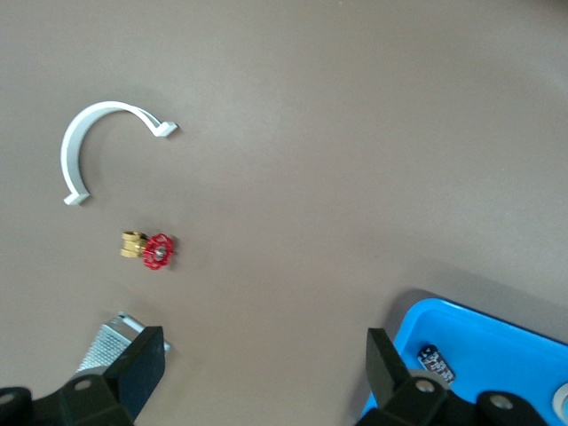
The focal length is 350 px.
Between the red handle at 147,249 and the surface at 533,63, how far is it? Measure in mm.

Roughly 547 millimetres

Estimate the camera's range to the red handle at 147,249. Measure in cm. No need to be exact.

Roughly 46 centimetres

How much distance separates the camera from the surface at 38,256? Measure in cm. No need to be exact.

Roughly 54 centimetres

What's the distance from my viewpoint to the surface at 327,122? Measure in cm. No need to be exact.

Roughly 46 centimetres

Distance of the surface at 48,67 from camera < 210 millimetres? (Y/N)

N

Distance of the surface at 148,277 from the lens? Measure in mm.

Roughly 520 millimetres

